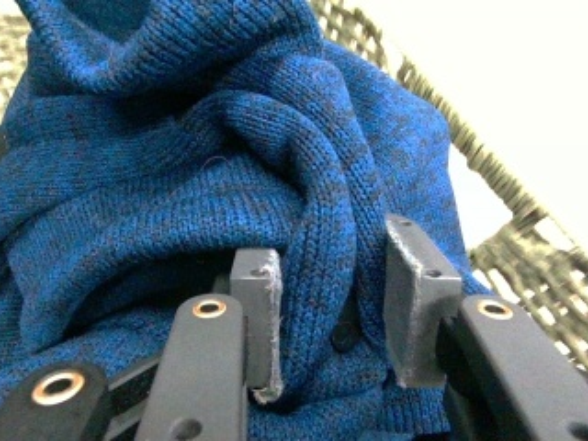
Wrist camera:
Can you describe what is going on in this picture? A gripper with two dark grey fingers is positioned around a fold of blue knitted fabric. The fabric is bunched up and fills much of the view, with a tan woven material and a bright white area behind it.
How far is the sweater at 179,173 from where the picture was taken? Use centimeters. 9.5 centimetres.
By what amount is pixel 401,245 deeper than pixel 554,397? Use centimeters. 3.3 centimetres.
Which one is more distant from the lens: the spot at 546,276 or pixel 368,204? The spot at 546,276.
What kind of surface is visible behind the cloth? Behind the cloth is a tan, open-textured woven surface, with a plain white area beyond it.
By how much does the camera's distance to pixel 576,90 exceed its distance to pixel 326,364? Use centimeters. 34.4 centimetres.
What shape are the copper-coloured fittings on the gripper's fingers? Round, like small rings
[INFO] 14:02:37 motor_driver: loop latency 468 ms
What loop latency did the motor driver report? The motor driver reported a loop latency of 468 ms.
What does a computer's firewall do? Filters network traffic to block unwanted connections
